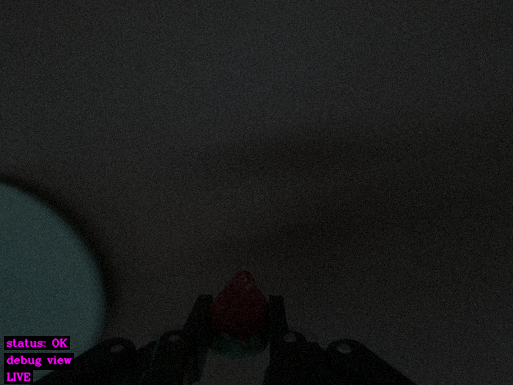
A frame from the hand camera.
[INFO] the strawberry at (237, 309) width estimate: 2.7 centimetres
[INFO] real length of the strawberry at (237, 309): 3.8 centimetres
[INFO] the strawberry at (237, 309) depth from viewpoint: 13.7 centimetres
